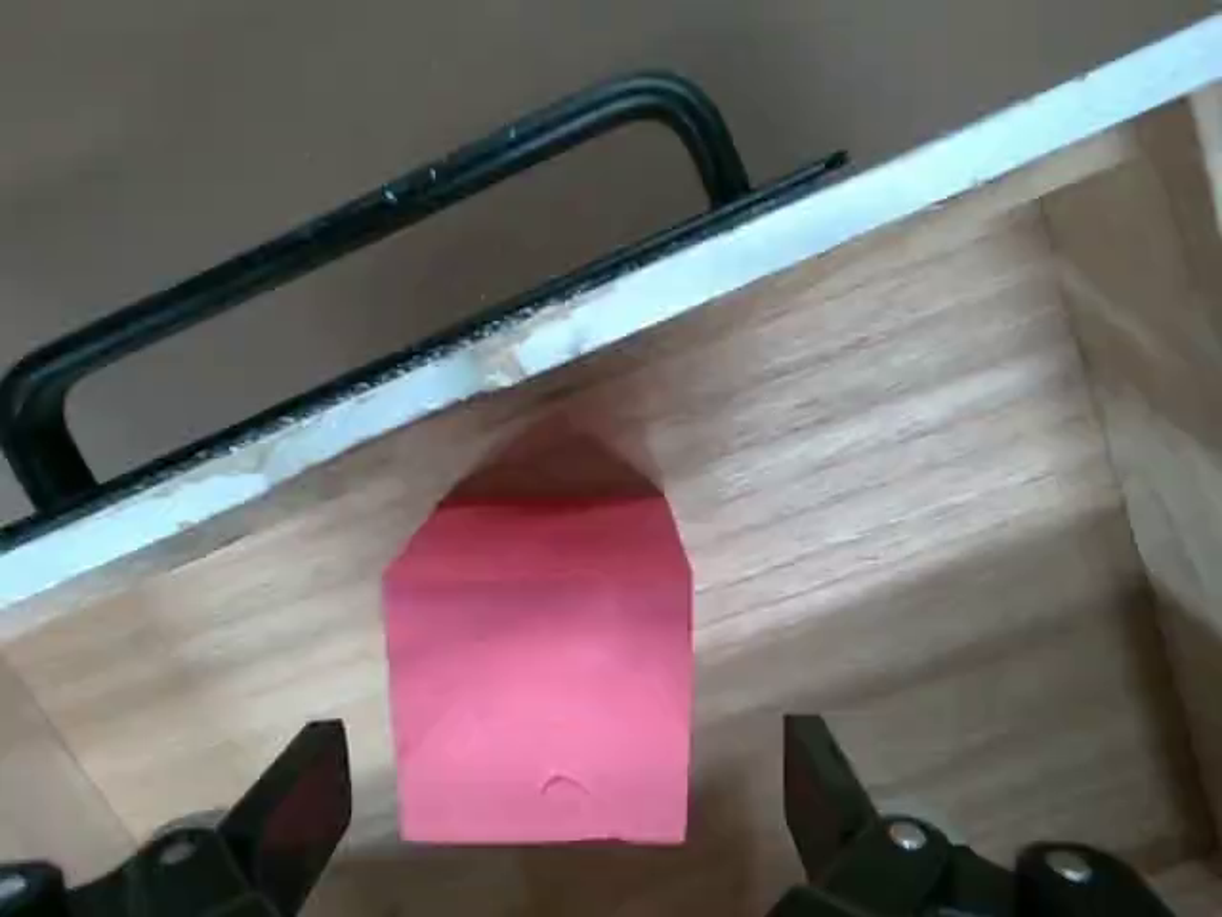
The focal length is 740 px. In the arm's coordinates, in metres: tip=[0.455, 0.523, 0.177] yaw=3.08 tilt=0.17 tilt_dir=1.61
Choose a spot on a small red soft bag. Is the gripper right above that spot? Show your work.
Small red soft bag: at (543, 671)
Spot straight below the gripper: (573, 720)
Offset right in the image ≈ -0.005 m
Offset up in the image ≈ 0.019 m
Image right, in the arm's axes = (cos(yaw), sin(yaw)) = (cos(3.08), sin(3.08)) = (-0.998, 0.062)
Image up, in the arm's axes = (-sin(yaw), cos(yaw)) = (-0.062, -0.998)
Move = offset right × image right + offset up × image up = -0.005 × (-0.998, 0.062) + 0.019 × (-0.062, -0.998) = (0.004, -0.019) m
Target = tip + move = (0.455, 0.523) + (0.004, -0.019) = (0.459, 0.504) m
Length of the move = √(0.004² + (-0.019)²) = 0.019 m
Lined up (within 0.02 m)? 0.019 < 0.02, so yes
